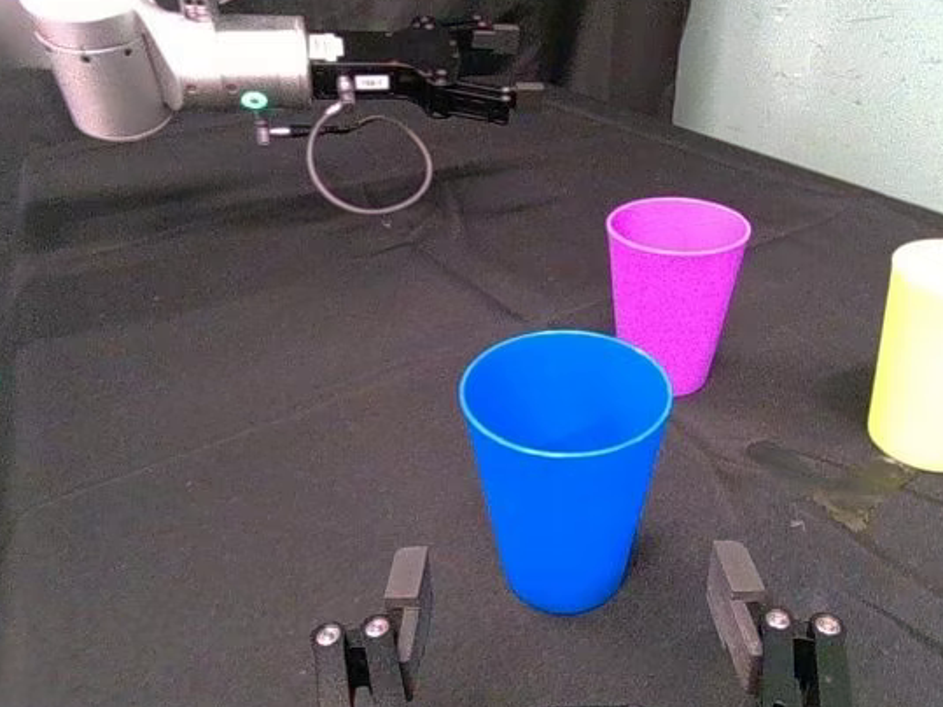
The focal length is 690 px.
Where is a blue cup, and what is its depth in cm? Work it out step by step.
Position in the image: (567, 408)
Endpoints: (549, 330), (615, 590)
Span in the image = √((615 − 549)² + (590 − 330)²) = 268 px
Real span ≈ 9.1 cm
Depth = focal length × real span / span in the image = 690 × 9.1 / 268 = 23.4 cm
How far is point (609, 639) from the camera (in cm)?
22.8
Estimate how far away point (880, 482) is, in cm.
28.5
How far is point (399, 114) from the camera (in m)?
0.775
